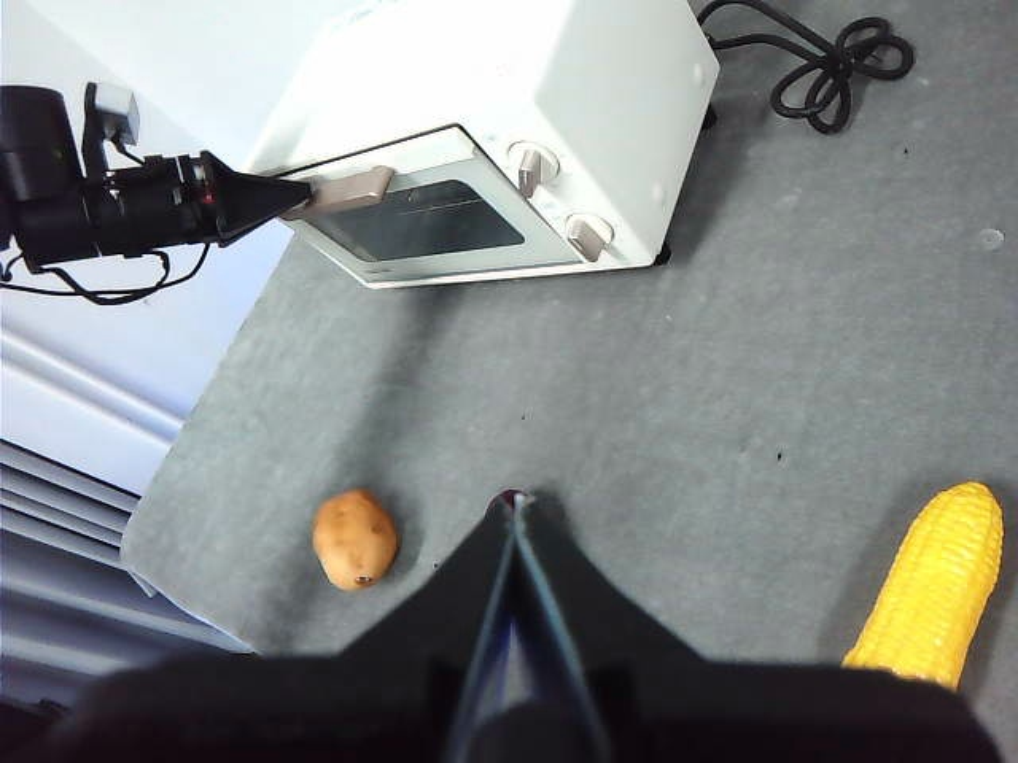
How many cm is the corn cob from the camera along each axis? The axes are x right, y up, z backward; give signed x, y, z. (17.8, -11.6, -32.4)
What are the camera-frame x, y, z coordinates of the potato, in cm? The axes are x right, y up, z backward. (-13.2, -12.8, -56.9)
